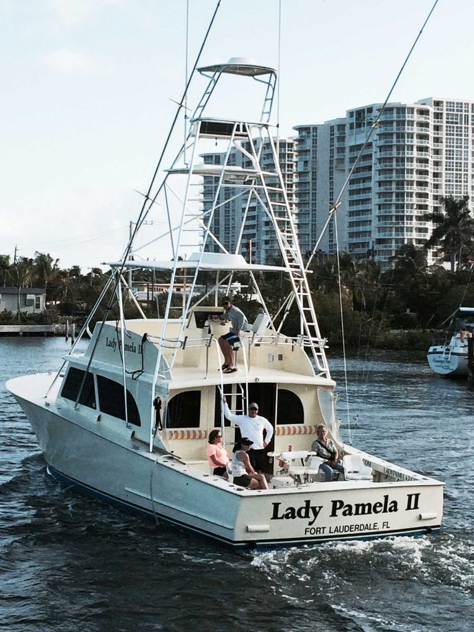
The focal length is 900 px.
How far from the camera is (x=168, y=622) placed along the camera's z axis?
11.1m

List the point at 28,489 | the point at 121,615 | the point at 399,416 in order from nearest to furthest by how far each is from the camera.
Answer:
1. the point at 121,615
2. the point at 28,489
3. the point at 399,416

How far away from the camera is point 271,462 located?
50.1 feet

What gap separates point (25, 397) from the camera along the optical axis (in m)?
19.1

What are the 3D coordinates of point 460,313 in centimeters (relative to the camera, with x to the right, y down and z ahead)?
(1376, -13, 5550)

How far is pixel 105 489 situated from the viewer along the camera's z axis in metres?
15.6

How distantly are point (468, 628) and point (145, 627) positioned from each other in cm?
393

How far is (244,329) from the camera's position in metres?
16.0

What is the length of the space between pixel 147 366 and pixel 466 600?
6393 mm

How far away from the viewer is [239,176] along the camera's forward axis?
1642 centimetres

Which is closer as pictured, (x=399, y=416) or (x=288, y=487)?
(x=288, y=487)

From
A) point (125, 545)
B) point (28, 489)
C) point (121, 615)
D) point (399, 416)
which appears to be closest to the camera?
point (121, 615)

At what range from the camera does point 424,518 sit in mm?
13336

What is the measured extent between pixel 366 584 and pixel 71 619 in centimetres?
393

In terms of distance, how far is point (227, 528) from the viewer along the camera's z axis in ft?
41.5

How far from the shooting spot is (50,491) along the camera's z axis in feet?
57.3

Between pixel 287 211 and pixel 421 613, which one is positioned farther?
pixel 287 211

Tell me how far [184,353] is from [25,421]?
1264cm

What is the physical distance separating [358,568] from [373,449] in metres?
11.5

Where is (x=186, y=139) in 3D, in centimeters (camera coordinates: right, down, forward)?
(-87, -307, 1565)

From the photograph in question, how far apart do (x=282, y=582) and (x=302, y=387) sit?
14.0 ft

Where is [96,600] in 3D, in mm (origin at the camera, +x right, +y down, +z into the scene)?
(-1832, 3715, 11742)
